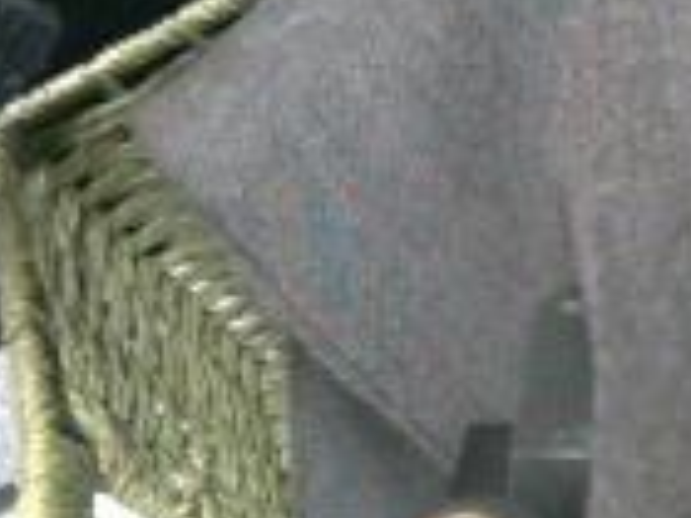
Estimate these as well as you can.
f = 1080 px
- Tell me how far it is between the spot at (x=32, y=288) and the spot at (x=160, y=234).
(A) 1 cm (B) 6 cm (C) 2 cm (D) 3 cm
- B
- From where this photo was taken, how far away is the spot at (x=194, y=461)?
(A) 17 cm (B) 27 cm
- B
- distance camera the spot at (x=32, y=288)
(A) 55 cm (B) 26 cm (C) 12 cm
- B
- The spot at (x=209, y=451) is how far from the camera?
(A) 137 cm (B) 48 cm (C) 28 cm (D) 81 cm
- C
